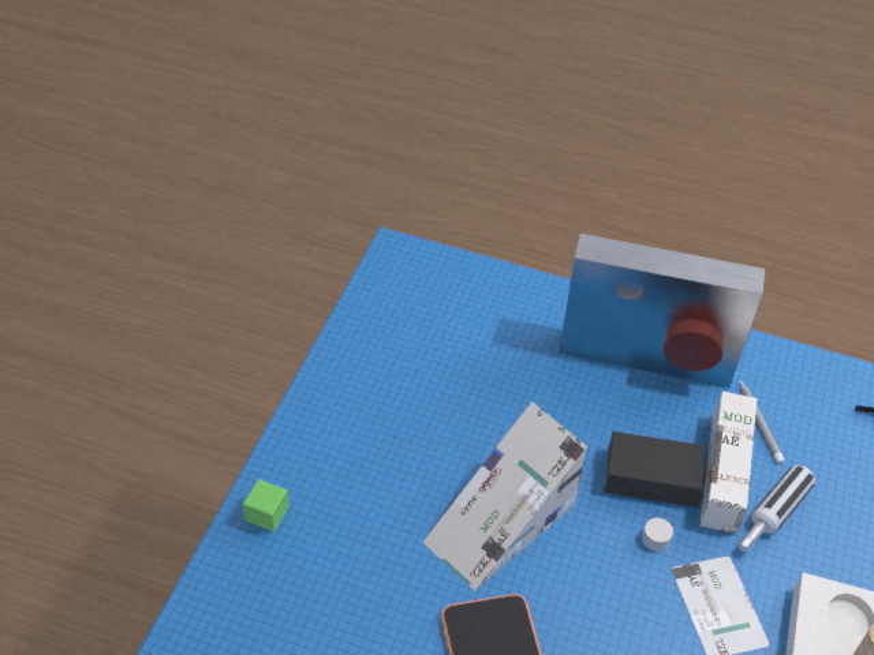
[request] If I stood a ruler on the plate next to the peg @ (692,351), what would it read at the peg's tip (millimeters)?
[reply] approx. 17mm
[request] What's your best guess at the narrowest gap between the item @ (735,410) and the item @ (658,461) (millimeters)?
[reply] approx. 4mm
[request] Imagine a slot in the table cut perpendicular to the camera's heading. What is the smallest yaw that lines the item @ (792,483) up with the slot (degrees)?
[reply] approx. 49°
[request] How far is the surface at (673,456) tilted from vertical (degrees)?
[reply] approx. 90°
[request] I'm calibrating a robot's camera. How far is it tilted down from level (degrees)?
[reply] approx. 49°
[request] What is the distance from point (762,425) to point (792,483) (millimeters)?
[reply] approx. 80mm
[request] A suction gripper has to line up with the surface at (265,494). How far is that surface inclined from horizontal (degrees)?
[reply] approx. 0°
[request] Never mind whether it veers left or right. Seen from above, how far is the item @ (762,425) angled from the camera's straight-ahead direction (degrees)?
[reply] approx. 15°
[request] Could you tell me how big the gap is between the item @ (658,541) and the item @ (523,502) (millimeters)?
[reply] approx. 64mm
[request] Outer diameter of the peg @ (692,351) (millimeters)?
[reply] approx. 54mm
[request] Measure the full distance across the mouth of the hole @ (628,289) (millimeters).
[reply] approx. 26mm
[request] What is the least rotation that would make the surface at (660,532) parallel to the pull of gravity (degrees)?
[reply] approx. 89°
